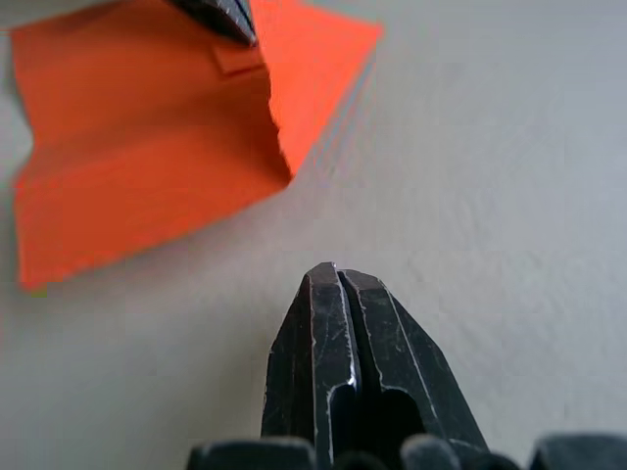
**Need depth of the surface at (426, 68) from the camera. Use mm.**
168 millimetres

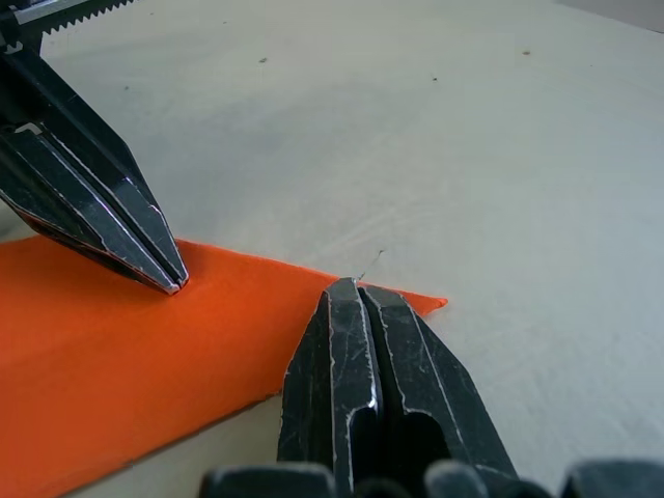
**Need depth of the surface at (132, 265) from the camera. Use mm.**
102 millimetres

